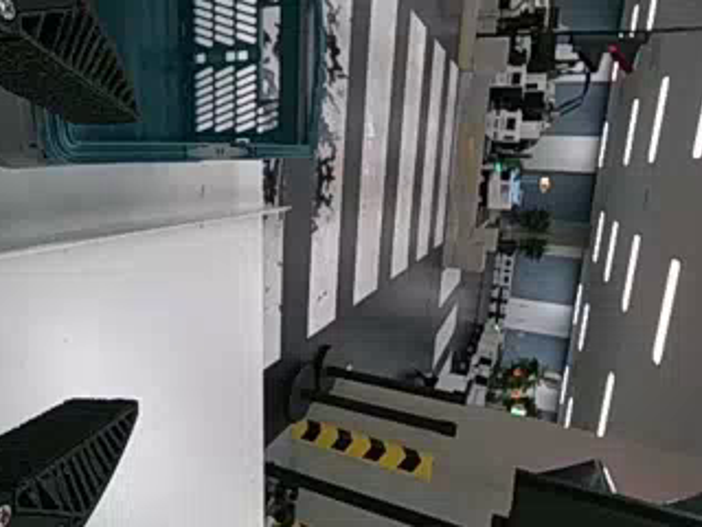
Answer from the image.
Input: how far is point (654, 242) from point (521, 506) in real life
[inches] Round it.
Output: My estimate is 251 in.
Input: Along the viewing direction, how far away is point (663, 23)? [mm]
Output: The camera is 7807 mm from point (663, 23).
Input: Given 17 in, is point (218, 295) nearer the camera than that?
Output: no
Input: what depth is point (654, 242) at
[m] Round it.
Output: Approximately 6.79 m.
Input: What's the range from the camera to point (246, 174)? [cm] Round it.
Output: Around 66 cm.
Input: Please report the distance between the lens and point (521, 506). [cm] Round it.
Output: The camera is 164 cm from point (521, 506).
